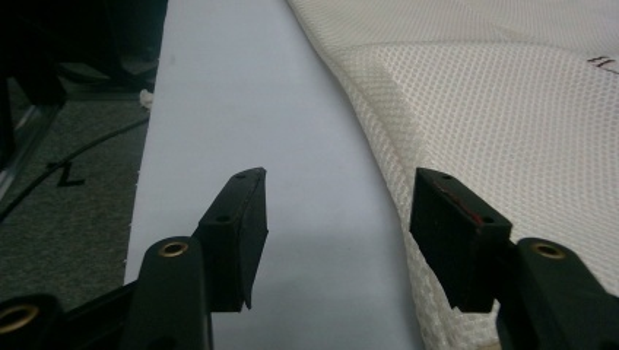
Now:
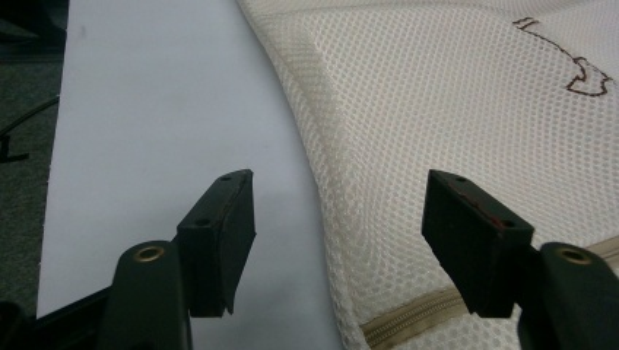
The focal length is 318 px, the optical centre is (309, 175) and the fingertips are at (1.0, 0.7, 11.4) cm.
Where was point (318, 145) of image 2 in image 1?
[397, 166]
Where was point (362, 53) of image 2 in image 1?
[435, 83]
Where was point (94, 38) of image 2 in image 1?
[181, 66]
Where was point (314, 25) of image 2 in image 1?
[388, 56]
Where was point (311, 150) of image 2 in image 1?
[389, 171]
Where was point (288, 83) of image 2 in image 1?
[362, 109]
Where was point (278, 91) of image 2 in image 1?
[350, 118]
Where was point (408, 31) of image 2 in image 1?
[479, 65]
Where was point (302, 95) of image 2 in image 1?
[377, 119]
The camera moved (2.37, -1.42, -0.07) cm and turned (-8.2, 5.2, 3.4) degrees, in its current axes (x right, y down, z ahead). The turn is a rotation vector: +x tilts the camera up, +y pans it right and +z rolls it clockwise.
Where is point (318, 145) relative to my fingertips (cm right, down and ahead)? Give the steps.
Same point in image 1: (397, 166)
Lens distortion: small
Corrected for the turn = (397, 166) rotated by (8.2, -5.2, -3.4) degrees = (366, 116)
Disparity in x = 366 - 318 = 48 px
Pixels from centre = 366 - 309 = 57 px
Depth = (focal length * move right - pixels from centre * move ahead) / disparity = (318 * 2.37 - 57 * (-0.07)) / 48 = (753.66 - (-3.99)) / 48 = 757.65 / 48 = 15.8 cm
Right of the camera = (x - centre x) * depth / focal length = (318 - 309) * 15.8 / 318 = 0.4 cm
Down from the camera = (y - centre y) * depth / focal length = (145 - 175) * 15.8 / 318 = -1.5 cm
Offset = (right, down, depth) - fingertips = (0.4, -1.5, 15.8) - (1.0, 0.7, 11.4) = (-0.6, -2.2, 4.4) cm
If I closed now, would that point be between the fingertips? no
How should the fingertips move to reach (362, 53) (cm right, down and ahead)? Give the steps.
Same point in image 1: (435, 83)
Lens distortion: small
Corrected for the turn = (435, 83) rotated by (8.2, -5.2, -3.4) degrees = (401, 28)
Disparity in x = 401 - 362 = 39 px
Pixels from centre = 401 - 309 = 92 px
Depth = (focal length * move right - pixels from centre * move ahead) / disparity = (318 * 2.37 - 92 * (-0.07)) / 39 = (753.66 - (-6.44)) / 39 = 760.1 / 39 = 19.5 cm
Right of the camera = (x - centre x) * depth / focal length = (362 - 309) * 19.5 / 318 = 3.2 cm
Down from the camera = (y - centre y) * depth / focal length = (53 - 175) * 19.5 / 318 = -7.5 cm
Offset = (right, down, depth) - fingertips = (3.2, -7.5, 19.5) - (1.0, 0.7, 11.4) = (2.2, -8.2, 8.1) cm
If I closed now, would that point be between the fingertips? no
